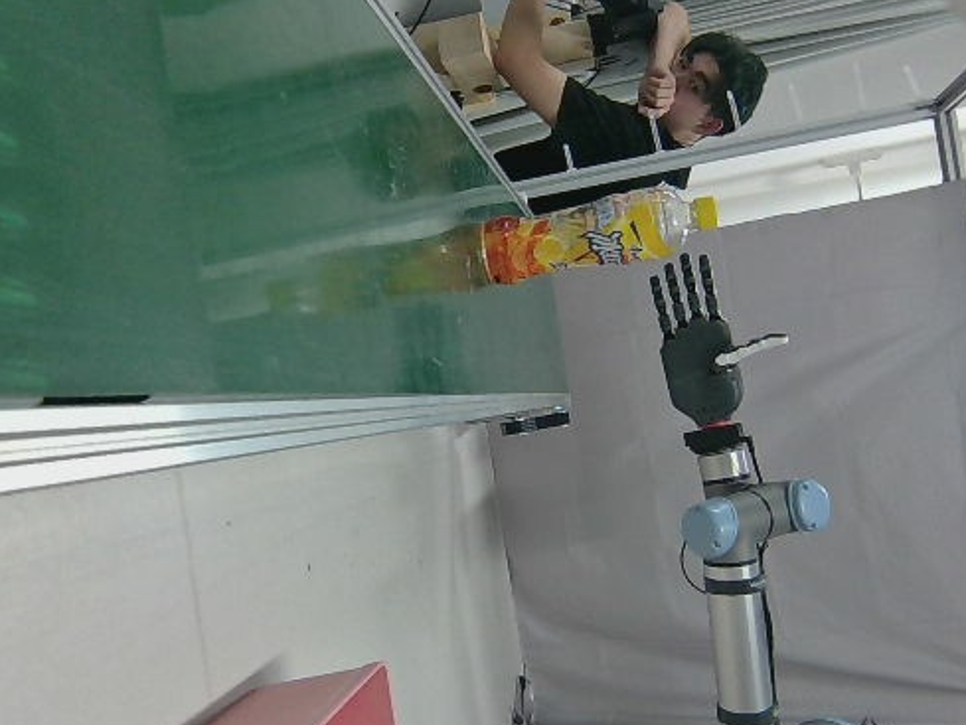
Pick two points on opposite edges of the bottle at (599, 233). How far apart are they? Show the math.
True span ≈ 6.1 cm
Edges: (593, 202), (606, 264)
Apparent span = √((606 − 593)² + (264 − 202)²) = 63 px
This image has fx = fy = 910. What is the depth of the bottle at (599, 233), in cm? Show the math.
Distance from the camera = focal length × true span / apparent span = 910 × 6.1 / 63 = 88.1 cm
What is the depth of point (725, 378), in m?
1.373
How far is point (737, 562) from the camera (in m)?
1.230
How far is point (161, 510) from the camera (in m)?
0.620
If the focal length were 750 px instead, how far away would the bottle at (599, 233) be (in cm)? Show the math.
Distance from the camera = focal length × true span / apparent span = 750 × 6.1 / 63 = 72.6 cm
